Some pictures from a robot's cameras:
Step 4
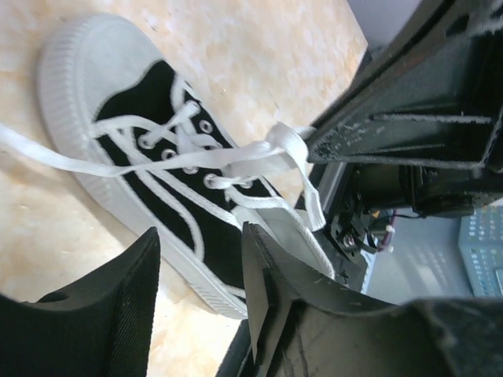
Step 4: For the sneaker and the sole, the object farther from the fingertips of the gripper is the sole.
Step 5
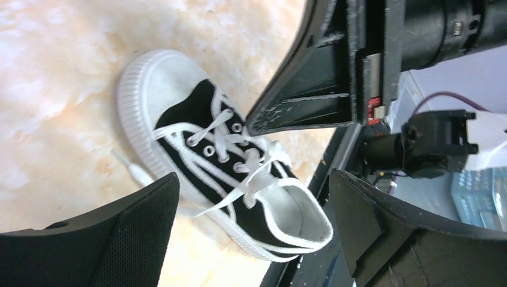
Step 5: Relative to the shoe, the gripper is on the right.
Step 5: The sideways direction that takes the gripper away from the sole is right.
